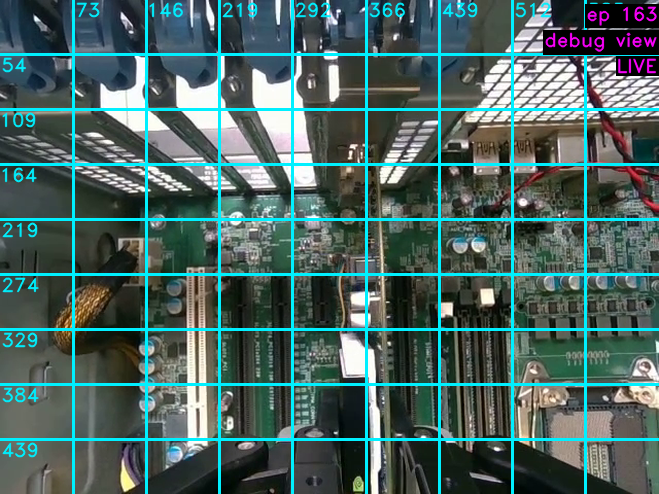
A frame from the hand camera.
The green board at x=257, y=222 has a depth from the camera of 213 mm.
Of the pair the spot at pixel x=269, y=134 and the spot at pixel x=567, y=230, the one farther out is the spot at pixel x=567, y=230.
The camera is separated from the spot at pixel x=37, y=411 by 147 mm.
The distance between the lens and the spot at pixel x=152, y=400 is 200 mm.
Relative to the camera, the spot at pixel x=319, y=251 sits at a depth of 212 mm.
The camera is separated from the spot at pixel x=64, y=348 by 147 mm.
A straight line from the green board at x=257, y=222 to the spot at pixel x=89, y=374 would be 104 mm long.
